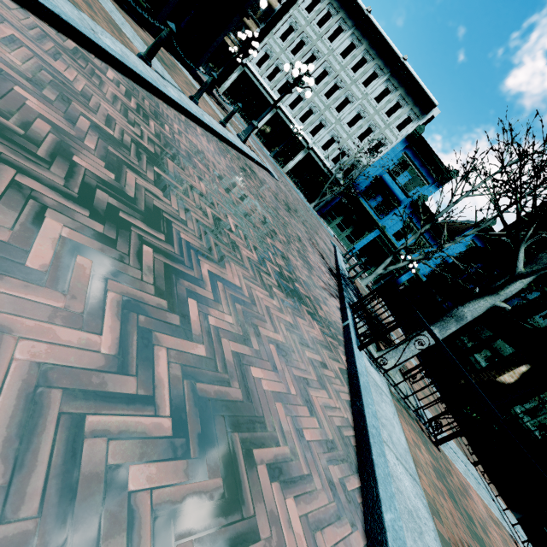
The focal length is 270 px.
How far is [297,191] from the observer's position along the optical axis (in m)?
24.1

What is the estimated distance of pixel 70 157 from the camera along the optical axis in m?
1.82

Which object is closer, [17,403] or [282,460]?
[17,403]

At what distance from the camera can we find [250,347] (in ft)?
6.93

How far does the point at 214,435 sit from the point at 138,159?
2.52 meters

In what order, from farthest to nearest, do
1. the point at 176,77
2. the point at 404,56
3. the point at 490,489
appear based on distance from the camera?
1. the point at 404,56
2. the point at 176,77
3. the point at 490,489

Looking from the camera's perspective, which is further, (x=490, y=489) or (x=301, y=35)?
(x=301, y=35)

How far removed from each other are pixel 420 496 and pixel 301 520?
182 centimetres

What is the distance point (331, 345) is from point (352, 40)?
30.4 metres

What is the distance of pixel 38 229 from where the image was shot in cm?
129

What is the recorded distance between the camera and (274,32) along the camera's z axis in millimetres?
25141

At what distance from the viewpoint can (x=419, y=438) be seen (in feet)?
12.8

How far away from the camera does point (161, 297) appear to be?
1.67 m

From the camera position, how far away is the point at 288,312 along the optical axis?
10.7 feet

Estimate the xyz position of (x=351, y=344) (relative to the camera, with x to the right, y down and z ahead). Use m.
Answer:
(1.21, 1.09, 4.23)

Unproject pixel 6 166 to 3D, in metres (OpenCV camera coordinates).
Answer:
(-1.33, -0.54, 1.37)

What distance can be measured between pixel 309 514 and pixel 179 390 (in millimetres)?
1017

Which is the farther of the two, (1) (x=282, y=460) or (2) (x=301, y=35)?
(2) (x=301, y=35)

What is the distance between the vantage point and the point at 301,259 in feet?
19.8

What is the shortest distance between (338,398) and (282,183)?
1556 centimetres

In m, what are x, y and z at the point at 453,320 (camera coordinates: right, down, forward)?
(3.11, 0.80, 4.73)

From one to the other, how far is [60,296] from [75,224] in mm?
514

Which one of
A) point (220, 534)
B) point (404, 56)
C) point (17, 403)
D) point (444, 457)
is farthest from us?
point (404, 56)
